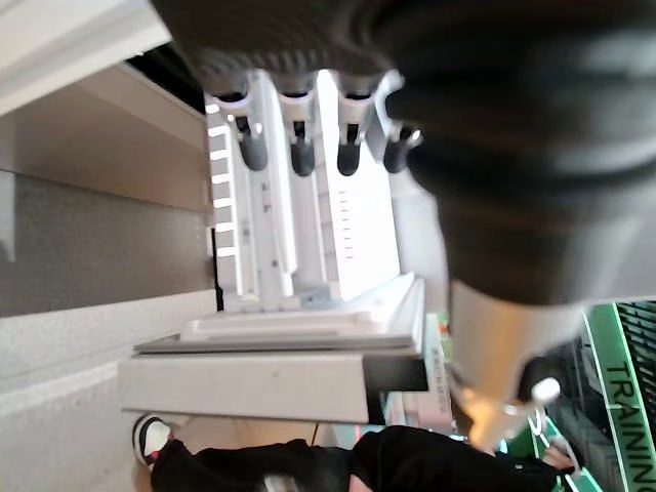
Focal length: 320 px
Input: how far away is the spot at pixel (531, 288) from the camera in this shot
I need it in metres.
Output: approx. 0.071m
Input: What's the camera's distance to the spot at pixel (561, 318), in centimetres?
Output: approx. 7.7cm
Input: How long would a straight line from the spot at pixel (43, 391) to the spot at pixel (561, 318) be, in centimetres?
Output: approx. 93.1cm
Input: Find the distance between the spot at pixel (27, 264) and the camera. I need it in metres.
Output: approx. 0.658m
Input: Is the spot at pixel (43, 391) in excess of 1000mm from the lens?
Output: nope
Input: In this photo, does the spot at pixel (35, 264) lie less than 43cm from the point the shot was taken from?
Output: nope
